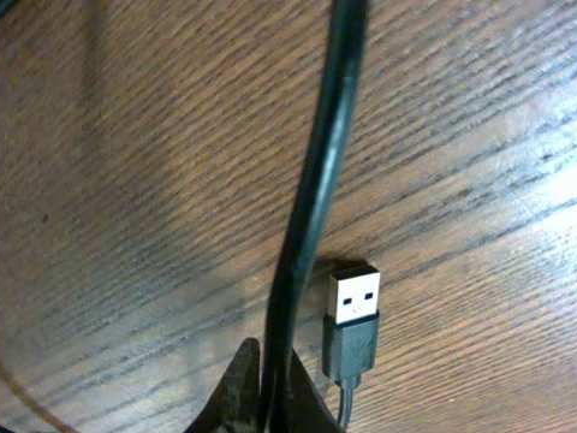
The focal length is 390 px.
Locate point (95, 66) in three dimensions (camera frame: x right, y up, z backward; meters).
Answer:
(-0.044, 0.034, -0.086)

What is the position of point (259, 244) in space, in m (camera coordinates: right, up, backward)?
(-0.008, -0.007, -0.102)

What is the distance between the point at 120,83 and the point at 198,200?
3.3cm

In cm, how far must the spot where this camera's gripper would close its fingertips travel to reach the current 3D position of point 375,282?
3.2

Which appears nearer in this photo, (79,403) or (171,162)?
(171,162)

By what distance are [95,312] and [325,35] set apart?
0.099 meters

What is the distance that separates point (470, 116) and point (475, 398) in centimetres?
8.5

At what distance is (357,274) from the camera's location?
0.099 metres

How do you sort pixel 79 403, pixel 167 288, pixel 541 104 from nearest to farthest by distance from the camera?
pixel 541 104, pixel 167 288, pixel 79 403

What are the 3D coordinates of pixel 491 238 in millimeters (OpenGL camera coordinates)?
(50, -5, -98)

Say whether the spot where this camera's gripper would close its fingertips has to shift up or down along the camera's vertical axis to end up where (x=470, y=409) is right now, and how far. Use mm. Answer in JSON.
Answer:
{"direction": "down", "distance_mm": 25}

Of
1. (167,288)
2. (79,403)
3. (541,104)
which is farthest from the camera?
(79,403)

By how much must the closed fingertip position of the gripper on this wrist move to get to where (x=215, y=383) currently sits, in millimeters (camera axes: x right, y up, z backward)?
(-19, -18, -28)

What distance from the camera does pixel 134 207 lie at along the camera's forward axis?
100 millimetres

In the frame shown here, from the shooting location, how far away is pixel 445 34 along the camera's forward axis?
0.081m

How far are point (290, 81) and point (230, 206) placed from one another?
33 mm

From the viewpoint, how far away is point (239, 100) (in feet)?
0.288

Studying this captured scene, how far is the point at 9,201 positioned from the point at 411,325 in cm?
11.5

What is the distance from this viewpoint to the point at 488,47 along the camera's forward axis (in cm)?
8.1

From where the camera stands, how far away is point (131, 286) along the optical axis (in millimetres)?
109

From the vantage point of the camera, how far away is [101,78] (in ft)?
0.287

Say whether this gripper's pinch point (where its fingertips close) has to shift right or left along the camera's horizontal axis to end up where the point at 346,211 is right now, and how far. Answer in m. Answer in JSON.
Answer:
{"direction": "right", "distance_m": 0.019}

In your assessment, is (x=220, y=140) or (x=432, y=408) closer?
(x=220, y=140)

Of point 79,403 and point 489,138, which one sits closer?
point 489,138

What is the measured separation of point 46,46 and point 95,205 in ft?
0.127

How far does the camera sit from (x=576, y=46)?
8.1 cm

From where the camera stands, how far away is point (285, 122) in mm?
89
